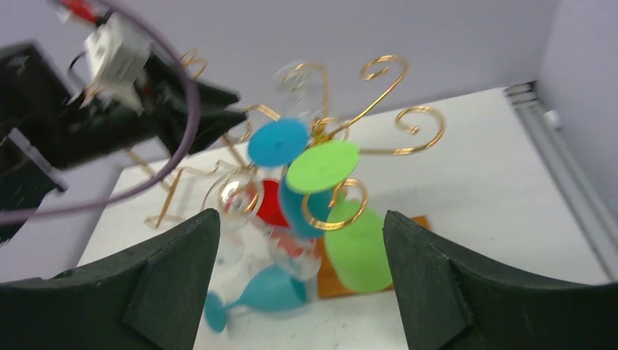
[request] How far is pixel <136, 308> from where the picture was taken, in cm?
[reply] 7.5 cm.
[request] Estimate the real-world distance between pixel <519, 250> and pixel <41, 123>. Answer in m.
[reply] 0.648 m.
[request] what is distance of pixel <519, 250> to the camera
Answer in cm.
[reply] 50.9 cm.
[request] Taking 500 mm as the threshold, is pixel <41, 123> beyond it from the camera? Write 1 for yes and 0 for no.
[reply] 0
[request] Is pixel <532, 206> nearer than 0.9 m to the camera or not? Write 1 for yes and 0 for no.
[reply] 1
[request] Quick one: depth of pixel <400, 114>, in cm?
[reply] 75.3 cm.
